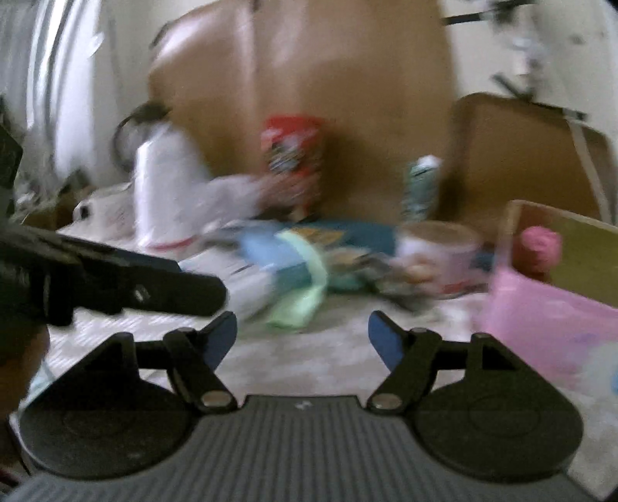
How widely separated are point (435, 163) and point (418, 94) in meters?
0.14

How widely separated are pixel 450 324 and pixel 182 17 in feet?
2.97

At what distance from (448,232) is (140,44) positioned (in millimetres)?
986

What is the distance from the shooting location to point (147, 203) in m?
0.32

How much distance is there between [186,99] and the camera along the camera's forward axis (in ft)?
2.09

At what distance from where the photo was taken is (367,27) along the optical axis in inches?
16.66

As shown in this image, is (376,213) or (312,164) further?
(376,213)

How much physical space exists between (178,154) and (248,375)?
0.27 meters

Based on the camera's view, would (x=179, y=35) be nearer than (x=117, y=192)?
No

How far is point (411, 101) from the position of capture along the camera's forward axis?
452 mm

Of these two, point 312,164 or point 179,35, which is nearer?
point 312,164

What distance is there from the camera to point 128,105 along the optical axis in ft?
2.34

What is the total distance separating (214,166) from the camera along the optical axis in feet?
2.23

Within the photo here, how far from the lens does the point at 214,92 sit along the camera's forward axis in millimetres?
607

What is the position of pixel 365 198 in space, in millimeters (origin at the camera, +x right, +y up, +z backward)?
(127, 100, -556)

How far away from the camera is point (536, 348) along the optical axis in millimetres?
138

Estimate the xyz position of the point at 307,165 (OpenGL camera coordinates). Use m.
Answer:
(0.010, 0.141, -0.477)

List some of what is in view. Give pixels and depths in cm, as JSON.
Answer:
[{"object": "pink soft ball", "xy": [539, 243], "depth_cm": 26.5}, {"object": "cup", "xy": [440, 247], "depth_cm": 24.3}]
